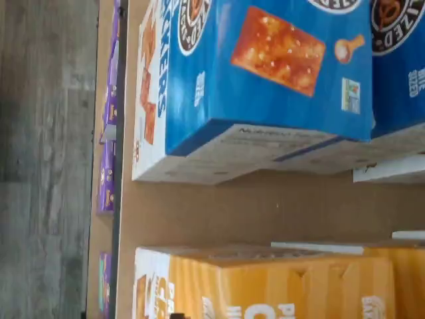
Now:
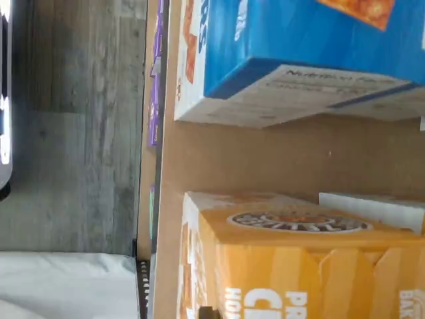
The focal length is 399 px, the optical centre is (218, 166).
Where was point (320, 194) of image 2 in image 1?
[271, 243]
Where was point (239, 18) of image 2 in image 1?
[197, 88]
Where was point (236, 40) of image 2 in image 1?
[195, 105]
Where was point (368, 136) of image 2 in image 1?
[309, 189]
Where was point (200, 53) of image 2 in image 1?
[160, 117]
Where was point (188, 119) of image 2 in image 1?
[146, 178]
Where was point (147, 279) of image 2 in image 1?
out of view
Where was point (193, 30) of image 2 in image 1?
[151, 99]
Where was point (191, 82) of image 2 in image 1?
[151, 144]
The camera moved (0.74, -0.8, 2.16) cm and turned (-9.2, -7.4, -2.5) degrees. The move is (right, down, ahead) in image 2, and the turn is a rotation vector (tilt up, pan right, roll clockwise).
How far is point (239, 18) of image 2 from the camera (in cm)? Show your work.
Match in image 1: (197, 88)
Lens distortion: small
With the camera's turn undone = (197, 88) rotated by (9.2, 7.4, 2.5) degrees = (254, 19)
Parallax in x = 254 - 239 = 15 px
Pixels from centre = 254 - 218 = 36 px
Depth = (focal length * move right - pixels from centre * move ahead) / parallax = (399 * 0.74 - 36 * 2.16) / 15 = (295.26 - 77.76) / 15 = 217.5 / 15 = 14.5 cm
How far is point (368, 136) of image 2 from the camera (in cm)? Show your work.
Match in image 1: (309, 189)
Lens distortion: small
With the camera's turn undone = (309, 189) rotated by (9.2, 7.4, 2.5) degrees = (366, 130)
Parallax in y = 130 - 136 = -6 px, too small to triangulate
Depth by eye ~ 35.4 cm
